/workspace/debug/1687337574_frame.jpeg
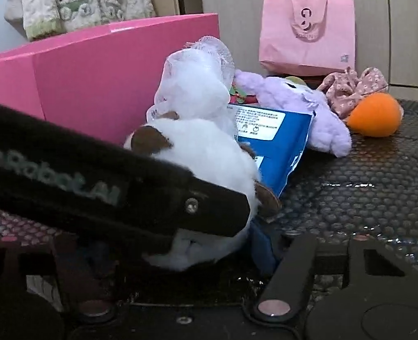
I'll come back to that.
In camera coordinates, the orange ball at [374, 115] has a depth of 24.3cm.
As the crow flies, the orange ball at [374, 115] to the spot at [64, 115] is 25.4cm.
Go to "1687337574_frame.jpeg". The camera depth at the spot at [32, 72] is 16.5cm.
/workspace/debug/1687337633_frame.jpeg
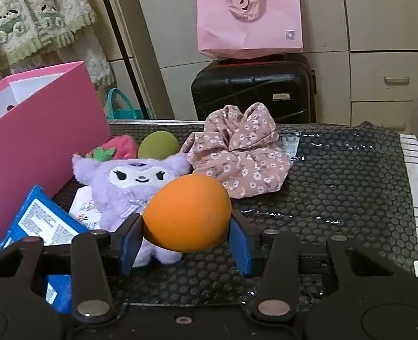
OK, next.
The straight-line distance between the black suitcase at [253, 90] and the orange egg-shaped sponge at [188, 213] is 75.0cm.
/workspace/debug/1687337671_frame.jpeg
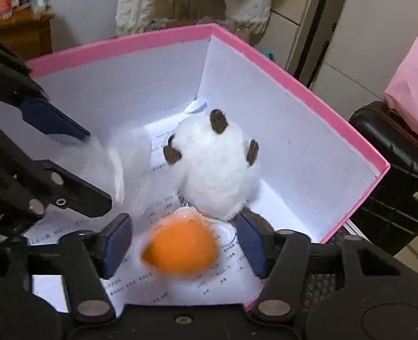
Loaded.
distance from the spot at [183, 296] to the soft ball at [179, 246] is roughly 8.9cm
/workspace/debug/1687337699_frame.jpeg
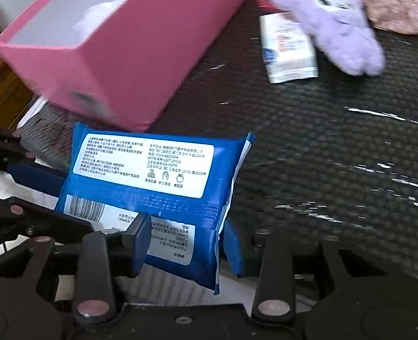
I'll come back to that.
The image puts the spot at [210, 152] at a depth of 15.6cm.
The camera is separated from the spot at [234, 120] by 25.4cm.
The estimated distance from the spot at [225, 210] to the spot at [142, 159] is 5.6cm.
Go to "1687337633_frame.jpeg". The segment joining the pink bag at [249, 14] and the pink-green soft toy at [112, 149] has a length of 69.0cm.
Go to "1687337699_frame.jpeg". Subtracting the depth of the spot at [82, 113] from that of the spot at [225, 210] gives -16.0cm.
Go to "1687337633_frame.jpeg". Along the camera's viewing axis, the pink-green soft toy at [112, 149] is 28.7cm out.
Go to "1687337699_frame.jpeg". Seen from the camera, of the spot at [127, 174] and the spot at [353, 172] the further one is the spot at [353, 172].
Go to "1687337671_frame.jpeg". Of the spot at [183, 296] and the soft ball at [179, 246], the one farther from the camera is the spot at [183, 296].
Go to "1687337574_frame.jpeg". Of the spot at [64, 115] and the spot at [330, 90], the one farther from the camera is the spot at [330, 90].
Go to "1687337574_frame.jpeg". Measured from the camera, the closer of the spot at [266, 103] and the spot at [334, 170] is the spot at [334, 170].
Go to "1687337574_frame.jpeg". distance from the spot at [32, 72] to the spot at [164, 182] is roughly 15.7cm
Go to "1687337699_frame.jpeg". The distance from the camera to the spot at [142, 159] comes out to 16.9cm.
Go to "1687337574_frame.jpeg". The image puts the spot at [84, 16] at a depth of 94.0cm.
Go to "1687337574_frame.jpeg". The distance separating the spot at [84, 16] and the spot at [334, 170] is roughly 105.5cm.
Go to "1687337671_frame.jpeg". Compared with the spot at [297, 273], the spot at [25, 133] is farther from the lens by 14.0cm.
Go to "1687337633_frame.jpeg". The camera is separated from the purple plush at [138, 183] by 23.0cm.
